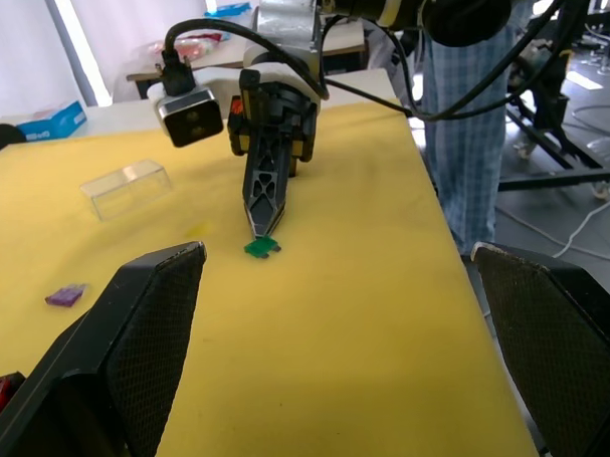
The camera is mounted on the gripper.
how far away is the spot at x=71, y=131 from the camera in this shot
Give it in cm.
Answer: Roughly 62.7 centimetres
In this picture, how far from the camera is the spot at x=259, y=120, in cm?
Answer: Roughly 27.6 centimetres
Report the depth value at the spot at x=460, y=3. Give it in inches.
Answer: Roughly 10.4 inches
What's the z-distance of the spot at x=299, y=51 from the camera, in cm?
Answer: Roughly 28.1 centimetres
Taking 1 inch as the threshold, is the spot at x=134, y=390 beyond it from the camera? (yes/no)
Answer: Yes
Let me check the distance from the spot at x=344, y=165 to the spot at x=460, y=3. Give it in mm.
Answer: Roughly 143 millimetres
